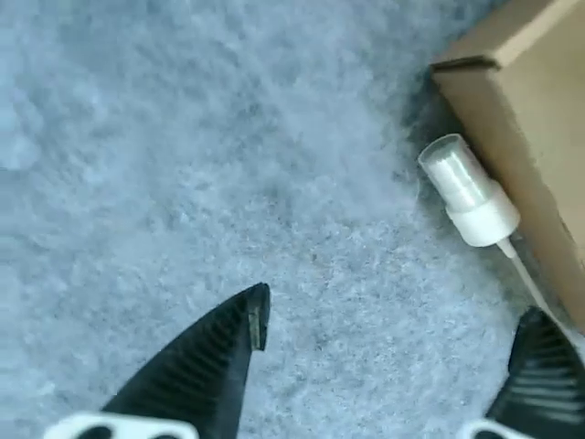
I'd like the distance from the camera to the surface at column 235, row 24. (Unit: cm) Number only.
14

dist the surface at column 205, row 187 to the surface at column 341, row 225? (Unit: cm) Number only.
6

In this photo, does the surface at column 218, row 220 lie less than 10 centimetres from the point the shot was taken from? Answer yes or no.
no

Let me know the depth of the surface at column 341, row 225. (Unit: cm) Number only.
17

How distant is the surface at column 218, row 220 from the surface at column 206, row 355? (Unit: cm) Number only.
7

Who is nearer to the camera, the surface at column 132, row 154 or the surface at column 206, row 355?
surface at column 206, row 355

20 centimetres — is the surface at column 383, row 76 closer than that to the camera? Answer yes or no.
yes

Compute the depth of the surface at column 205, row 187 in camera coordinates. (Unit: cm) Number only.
16

